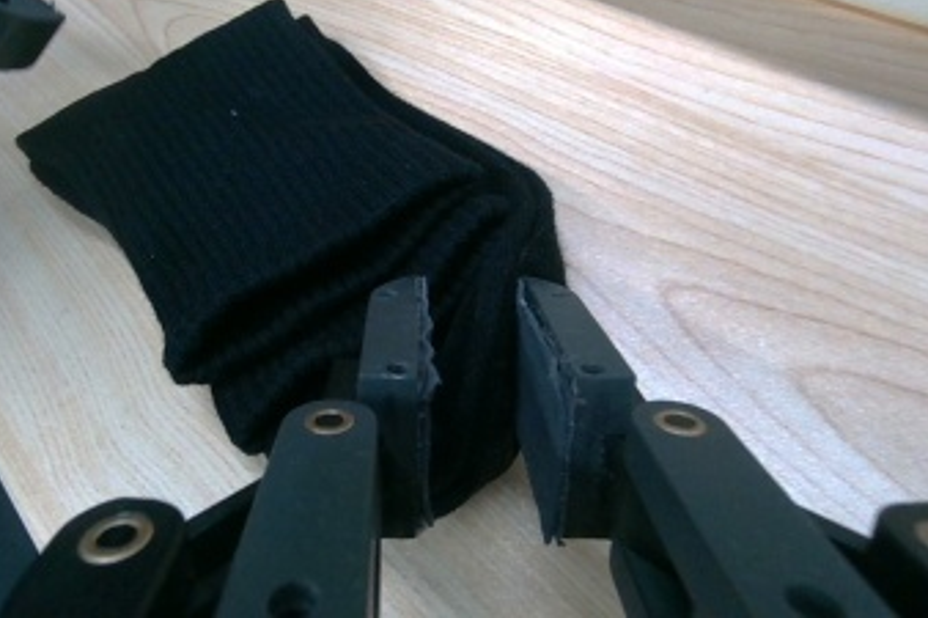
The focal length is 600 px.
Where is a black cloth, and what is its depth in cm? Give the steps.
Pixel: (281, 190)
Edge pixels: (170, 367), (490, 149)
Apparent size = √((490 − 170)² + (367 − 149)²) = 387 px
True size ≈ 8.0 cm
Distance = focal length × true size / apparent size = 600 × 8.0 / 387 = 12.4 cm
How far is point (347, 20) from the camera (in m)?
0.193
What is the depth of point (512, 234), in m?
0.114
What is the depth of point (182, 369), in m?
0.111
